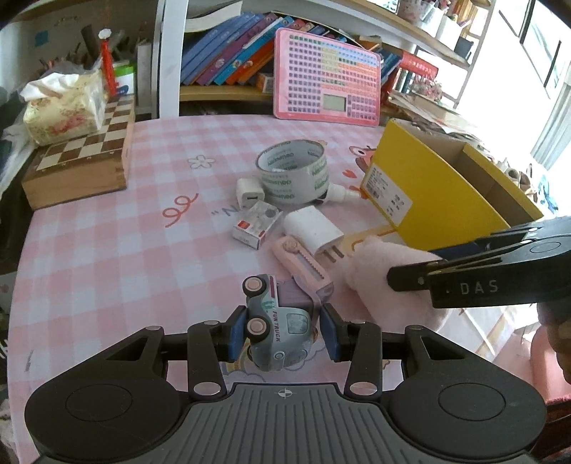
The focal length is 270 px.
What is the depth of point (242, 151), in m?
0.397
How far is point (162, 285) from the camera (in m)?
0.214
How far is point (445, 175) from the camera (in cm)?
25.4
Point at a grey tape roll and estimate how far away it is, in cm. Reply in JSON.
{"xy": [286, 177], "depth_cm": 27.8}
